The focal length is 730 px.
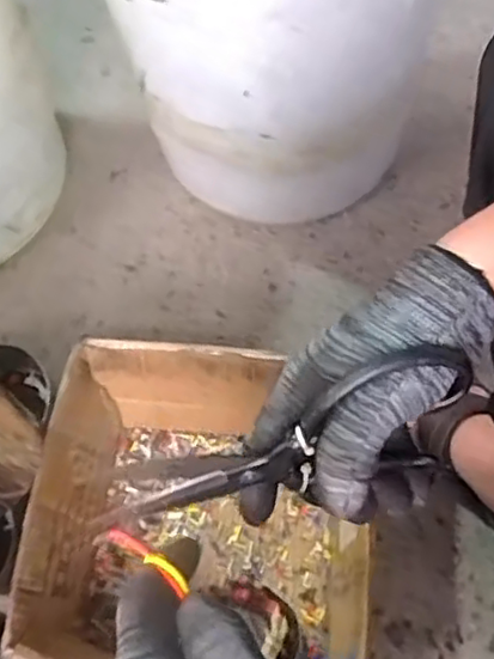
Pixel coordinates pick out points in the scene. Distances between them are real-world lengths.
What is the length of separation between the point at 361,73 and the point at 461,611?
1.762 ft

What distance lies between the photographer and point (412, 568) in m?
0.79

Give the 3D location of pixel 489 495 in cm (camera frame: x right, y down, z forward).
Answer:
(23.5, 15.6, 74.2)

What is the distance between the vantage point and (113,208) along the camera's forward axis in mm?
991

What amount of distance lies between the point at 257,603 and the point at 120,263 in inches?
20.85

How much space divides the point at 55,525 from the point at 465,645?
1.341 ft

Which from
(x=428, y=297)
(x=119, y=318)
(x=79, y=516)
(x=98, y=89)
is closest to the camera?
(x=428, y=297)

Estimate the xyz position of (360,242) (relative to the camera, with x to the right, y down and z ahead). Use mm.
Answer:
(148, -116, 947)

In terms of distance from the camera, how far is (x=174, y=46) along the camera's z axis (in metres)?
0.65

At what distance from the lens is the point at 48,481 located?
71.5 cm

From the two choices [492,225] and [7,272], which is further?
[7,272]

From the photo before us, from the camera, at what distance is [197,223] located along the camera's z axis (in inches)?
38.03

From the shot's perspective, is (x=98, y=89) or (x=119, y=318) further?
(x=98, y=89)

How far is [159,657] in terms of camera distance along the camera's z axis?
0.33m

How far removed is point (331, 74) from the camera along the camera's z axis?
0.66 metres

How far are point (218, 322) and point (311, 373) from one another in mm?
544

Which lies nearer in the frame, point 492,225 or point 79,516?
point 492,225

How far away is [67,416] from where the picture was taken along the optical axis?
741 mm

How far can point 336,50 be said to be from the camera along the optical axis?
0.63 metres

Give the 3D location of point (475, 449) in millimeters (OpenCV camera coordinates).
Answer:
(213, 107, 708)

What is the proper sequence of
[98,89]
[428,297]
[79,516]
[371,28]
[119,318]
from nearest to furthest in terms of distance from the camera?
[428,297]
[371,28]
[79,516]
[119,318]
[98,89]

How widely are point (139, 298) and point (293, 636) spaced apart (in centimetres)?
52.5

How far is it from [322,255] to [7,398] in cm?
44.2
